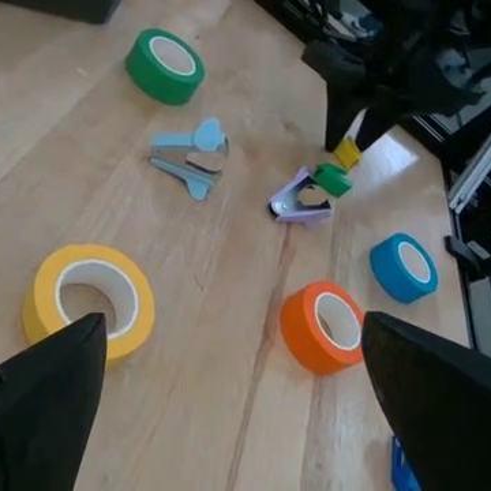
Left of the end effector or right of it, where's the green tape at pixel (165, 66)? I'm going with left.
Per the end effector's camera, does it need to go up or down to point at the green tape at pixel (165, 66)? Up, as the camera sees it.
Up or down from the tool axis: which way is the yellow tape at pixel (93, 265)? Go down.
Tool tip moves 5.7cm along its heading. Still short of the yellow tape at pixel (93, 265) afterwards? Yes.
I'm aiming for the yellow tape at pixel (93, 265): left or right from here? My answer: left.
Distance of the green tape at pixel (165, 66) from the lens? About 34.9cm from the camera.
